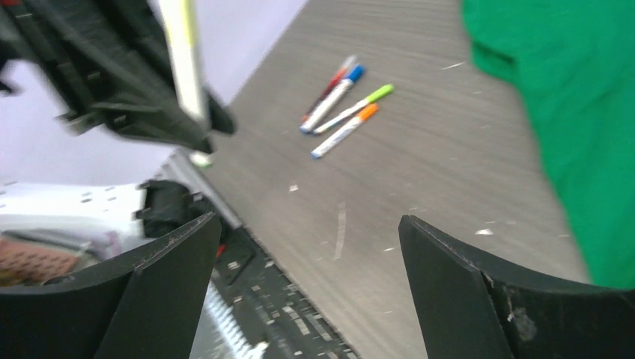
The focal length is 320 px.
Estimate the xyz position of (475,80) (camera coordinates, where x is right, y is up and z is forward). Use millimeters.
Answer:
(207, 132, 411)

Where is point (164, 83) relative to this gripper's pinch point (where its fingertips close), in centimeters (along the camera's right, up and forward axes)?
(-8.4, 7.6, 3.8)

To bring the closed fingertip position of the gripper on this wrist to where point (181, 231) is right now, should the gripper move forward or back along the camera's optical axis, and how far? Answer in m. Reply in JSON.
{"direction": "back", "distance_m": 0.032}

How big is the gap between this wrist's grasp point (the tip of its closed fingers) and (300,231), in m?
0.324

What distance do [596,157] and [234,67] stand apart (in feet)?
2.246

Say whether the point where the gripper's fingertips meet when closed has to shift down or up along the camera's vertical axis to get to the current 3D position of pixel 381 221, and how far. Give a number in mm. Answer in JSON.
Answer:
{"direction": "down", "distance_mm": 30}

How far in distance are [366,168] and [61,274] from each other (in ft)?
2.623

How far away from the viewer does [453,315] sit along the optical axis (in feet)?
0.306

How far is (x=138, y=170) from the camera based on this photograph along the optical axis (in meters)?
0.736

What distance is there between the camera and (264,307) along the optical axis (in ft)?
1.471

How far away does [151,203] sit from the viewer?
0.440 meters

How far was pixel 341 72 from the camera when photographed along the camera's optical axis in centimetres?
54.8

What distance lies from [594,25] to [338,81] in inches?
12.77

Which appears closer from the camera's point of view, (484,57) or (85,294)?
(85,294)

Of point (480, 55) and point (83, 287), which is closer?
point (83, 287)

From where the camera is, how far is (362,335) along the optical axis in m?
0.363

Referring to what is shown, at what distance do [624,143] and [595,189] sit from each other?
4.9 cm

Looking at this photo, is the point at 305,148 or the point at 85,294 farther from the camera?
the point at 305,148

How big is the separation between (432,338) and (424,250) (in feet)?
0.097

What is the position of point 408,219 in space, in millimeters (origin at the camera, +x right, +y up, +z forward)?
(41, -16, 140)

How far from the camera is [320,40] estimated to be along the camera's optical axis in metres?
0.624

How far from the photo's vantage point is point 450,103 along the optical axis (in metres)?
0.418

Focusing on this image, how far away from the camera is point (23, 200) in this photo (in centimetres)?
38.8

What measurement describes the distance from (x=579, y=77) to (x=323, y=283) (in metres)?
0.354

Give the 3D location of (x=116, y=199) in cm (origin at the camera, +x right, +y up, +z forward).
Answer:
(-26.3, -2.1, 42.8)

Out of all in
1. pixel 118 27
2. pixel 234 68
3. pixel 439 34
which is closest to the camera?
pixel 118 27

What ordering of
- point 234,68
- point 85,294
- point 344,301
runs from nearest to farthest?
point 85,294
point 344,301
point 234,68
